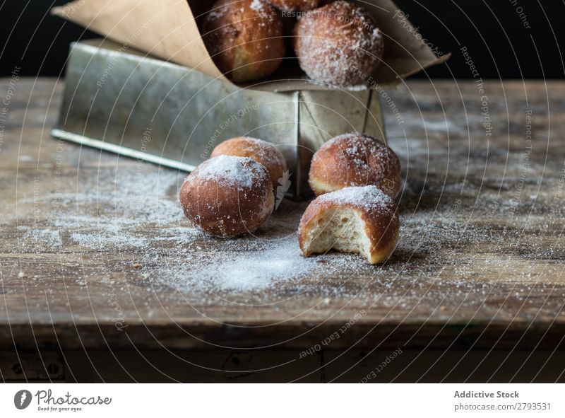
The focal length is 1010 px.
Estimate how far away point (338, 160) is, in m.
0.679
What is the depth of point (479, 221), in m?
0.688
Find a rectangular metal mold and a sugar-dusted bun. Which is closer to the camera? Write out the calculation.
Rectangular metal mold: at (195, 110), depth ≈ 77.7 cm
Sugar-dusted bun: at (351, 223), depth ≈ 62.3 cm
Compare the depths: 62.3 < 77.7
Closer to the camera: sugar-dusted bun
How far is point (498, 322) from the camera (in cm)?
55.4
